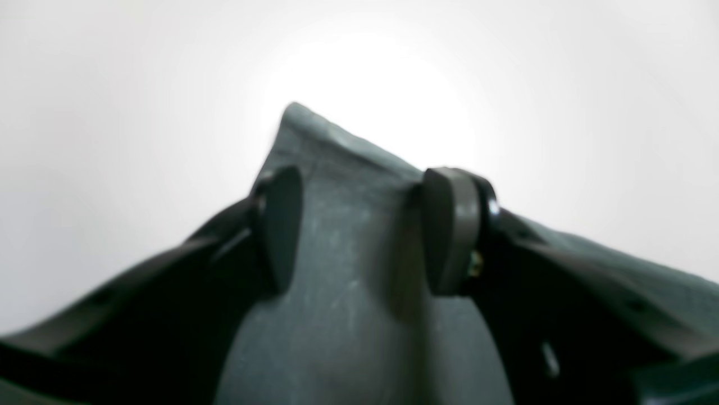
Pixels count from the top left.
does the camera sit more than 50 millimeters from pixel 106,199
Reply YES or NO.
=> YES
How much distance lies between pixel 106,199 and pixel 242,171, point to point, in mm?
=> 49 millimeters
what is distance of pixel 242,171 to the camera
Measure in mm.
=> 120 millimeters
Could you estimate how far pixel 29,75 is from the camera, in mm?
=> 110 millimeters
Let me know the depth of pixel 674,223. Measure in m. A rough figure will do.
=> 0.15 meters
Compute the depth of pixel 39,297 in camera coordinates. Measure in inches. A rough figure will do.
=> 4 inches
